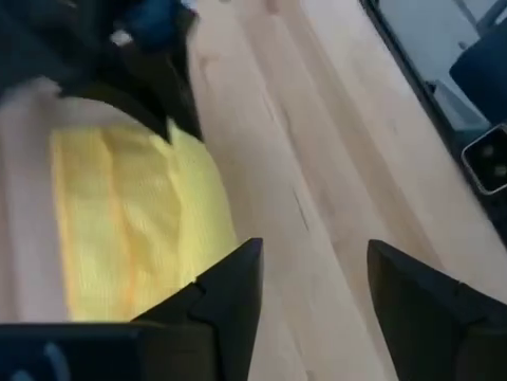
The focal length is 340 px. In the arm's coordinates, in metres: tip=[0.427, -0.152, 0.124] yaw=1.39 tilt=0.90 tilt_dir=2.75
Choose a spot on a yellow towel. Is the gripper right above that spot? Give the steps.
Yellow towel: pixel (147, 232)
Spot straight below the gripper: (255, 317)
Error right in the picture ≈ -0.069 m
Error up in the picture ≈ 0.044 m
Picture right, in the arm's axes = (cos(yaw), sin(yaw)) = (cos(1.39), sin(1.39)) = (0.180, 0.984)
Picture up, in the arm's axes = (-sin(yaw), cos(yaw)) = (-0.984, 0.180)
Move = error right × picture right + error up × picture up = -0.069 × (0.180, 0.984) + 0.044 × (-0.984, 0.180) = (-0.056, -0.060) m
Target = tip + move = (0.427, -0.152) + (-0.056, -0.060) = (0.371, -0.212) m
Length of the move = √((-0.056)² + (-0.060)²) = 0.082 m
Lined up (within 0.02 m)? 0.082 ≥ 0.02, so no
